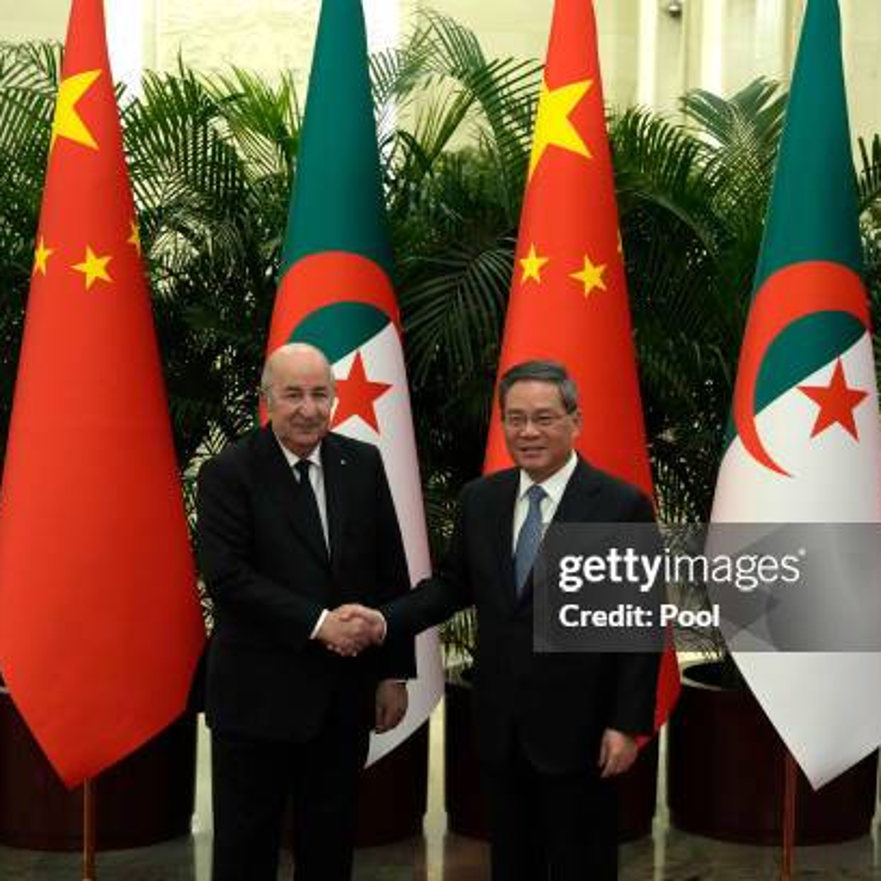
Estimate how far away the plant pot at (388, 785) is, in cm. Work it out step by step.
Opposite edges: (423, 724), (416, 836)
Physical size: about 35.0 cm
Apparent size = sqrt((423 - 416)^2 + (836 - 724)^2) = 112 px
Focal length: about 1690 px
Depth = focal length * physical size / apparent size = 1690 * 35.0 / 112 = 528.1 cm
